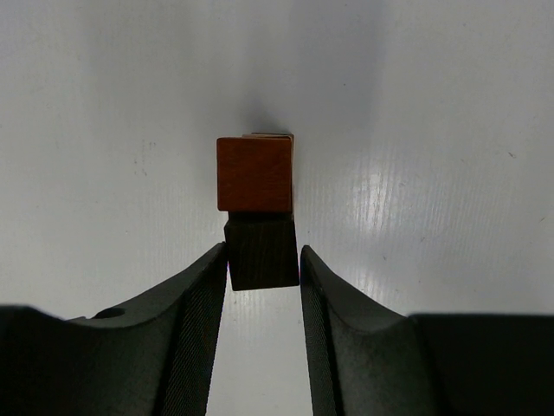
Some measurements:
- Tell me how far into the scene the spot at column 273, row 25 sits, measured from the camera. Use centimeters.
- 23.1cm
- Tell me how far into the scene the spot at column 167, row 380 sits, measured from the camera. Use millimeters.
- 71mm
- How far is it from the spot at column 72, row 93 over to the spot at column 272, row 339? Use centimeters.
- 24.7cm
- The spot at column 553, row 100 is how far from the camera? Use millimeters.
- 240mm
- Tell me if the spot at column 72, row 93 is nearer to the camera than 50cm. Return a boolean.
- true
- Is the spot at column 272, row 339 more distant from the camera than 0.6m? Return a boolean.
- false
